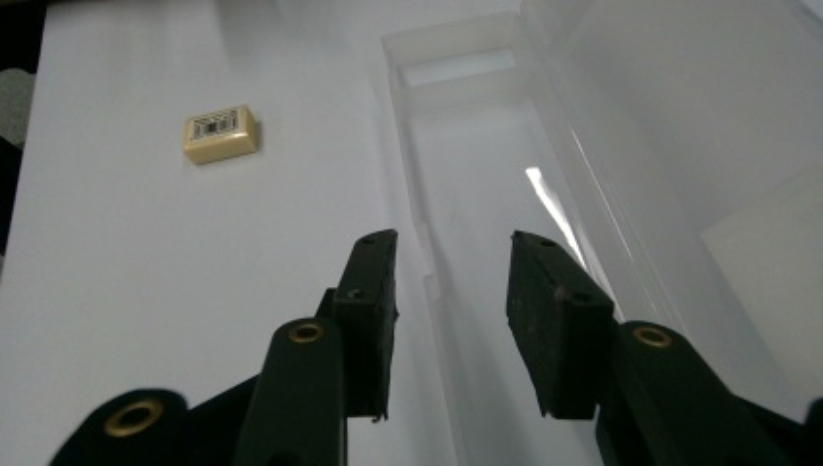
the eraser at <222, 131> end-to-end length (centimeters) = 3
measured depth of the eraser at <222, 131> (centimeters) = 21
